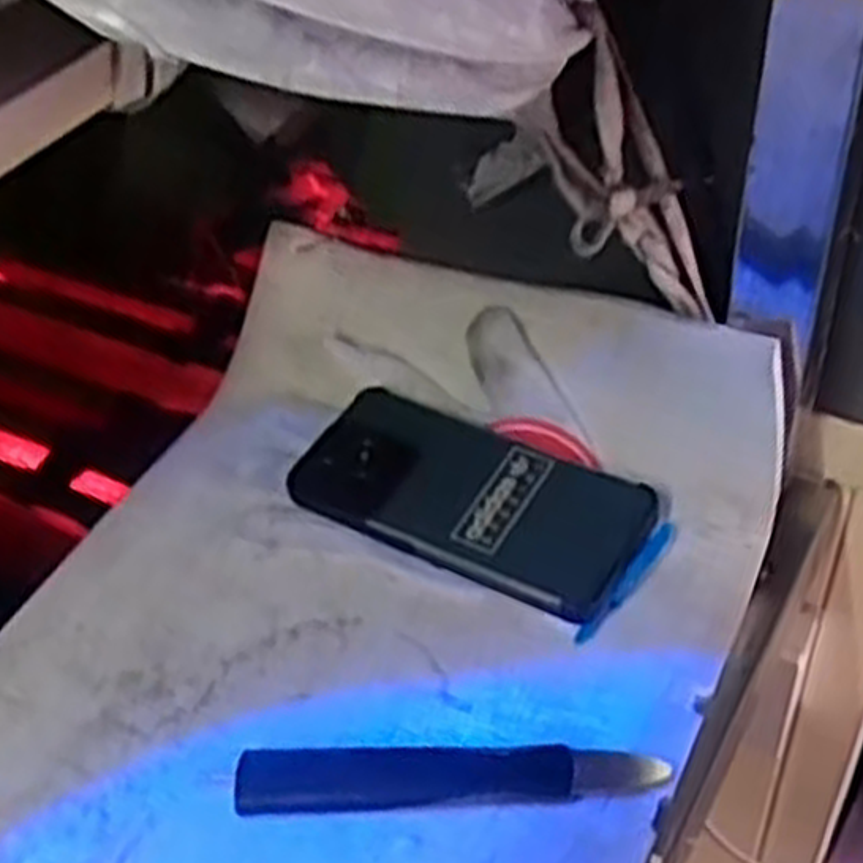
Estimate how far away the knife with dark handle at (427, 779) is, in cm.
49.8
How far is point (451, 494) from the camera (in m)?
0.58
